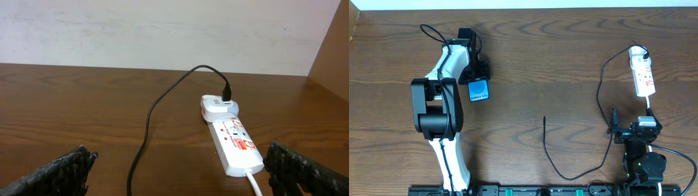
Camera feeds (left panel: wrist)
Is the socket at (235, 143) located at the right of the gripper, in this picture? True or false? true
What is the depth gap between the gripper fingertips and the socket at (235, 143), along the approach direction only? 0.176 metres
